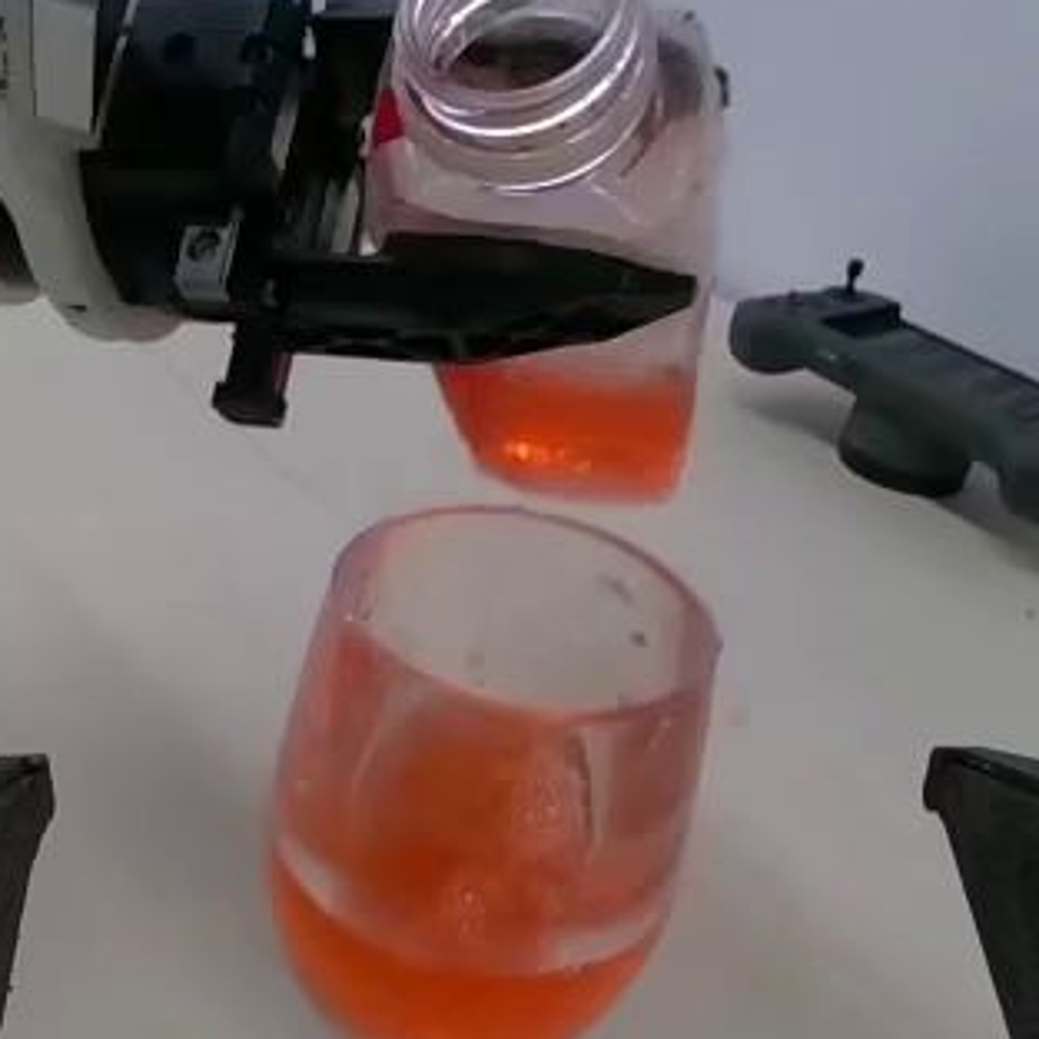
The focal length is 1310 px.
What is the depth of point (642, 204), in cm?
21.9
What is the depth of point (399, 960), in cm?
20.4
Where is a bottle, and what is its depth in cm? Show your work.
Pixel: (552, 111)
Opposite edges: (368, 185), (715, 214)
Size in the image = √((715 - 368)² + (214 - 185)²) = 348 px
True size ≈ 6.1 cm
Distance from the camera = focal length × true size / size in the image = 1310 × 6.1 / 348 = 23.0 cm
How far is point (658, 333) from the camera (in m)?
0.24
